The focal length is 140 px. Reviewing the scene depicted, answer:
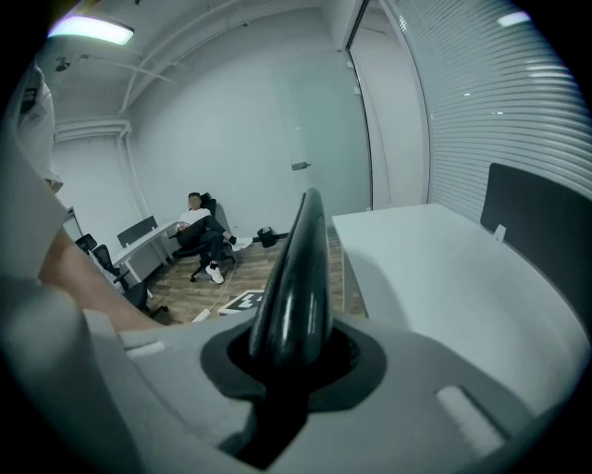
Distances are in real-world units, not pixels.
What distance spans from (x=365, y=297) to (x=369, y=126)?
1.974 metres

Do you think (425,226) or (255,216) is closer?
(425,226)

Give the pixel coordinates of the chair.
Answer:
(212,243)

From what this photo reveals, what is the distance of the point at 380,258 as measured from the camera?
330 mm

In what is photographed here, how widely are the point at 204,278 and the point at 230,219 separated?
37.24 inches

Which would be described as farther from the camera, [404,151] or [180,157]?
[180,157]

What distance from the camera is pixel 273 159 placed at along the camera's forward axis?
1.581 metres

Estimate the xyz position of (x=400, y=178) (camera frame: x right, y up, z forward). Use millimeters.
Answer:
(1421, 791, 1560)

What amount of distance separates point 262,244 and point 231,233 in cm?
58.6

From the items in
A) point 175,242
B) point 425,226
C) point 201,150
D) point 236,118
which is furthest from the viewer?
point 175,242

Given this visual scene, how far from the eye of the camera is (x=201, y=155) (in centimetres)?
163.3

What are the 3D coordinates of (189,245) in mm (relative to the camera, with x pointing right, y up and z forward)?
(-1290, -114, 1434)

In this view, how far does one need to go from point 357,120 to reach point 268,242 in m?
1.891

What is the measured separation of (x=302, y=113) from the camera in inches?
48.07

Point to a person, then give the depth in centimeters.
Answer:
[198,230], 139.8 centimeters

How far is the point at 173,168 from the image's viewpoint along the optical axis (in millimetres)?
1737

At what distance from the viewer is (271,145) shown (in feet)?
4.925

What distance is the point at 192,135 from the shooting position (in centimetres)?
149.2

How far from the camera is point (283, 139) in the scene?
1447 millimetres
